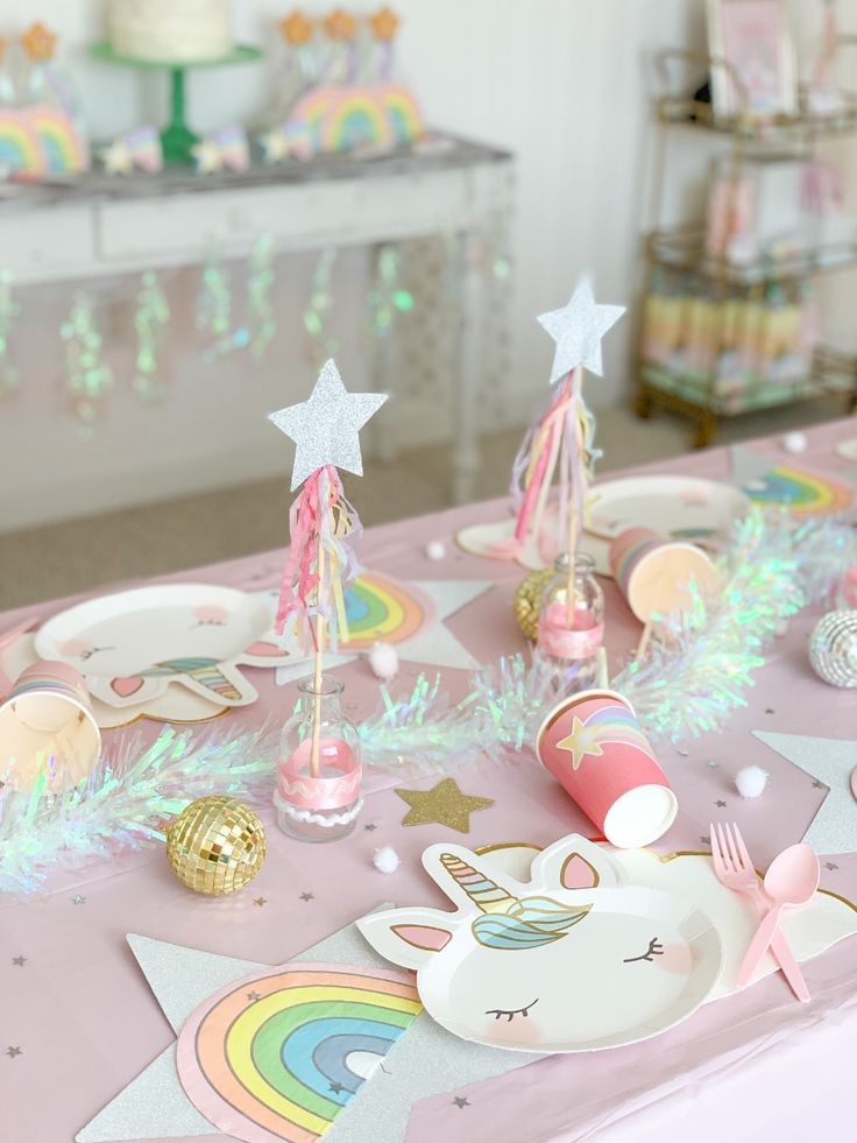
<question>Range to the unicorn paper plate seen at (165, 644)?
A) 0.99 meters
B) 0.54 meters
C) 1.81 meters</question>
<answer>C)</answer>
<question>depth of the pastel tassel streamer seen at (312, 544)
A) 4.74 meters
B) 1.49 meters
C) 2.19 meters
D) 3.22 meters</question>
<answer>B)</answer>
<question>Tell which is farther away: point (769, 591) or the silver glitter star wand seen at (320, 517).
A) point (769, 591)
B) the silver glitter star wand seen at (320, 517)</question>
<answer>A)</answer>
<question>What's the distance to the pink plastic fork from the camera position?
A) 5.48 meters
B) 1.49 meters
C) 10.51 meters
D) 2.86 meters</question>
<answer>B)</answer>
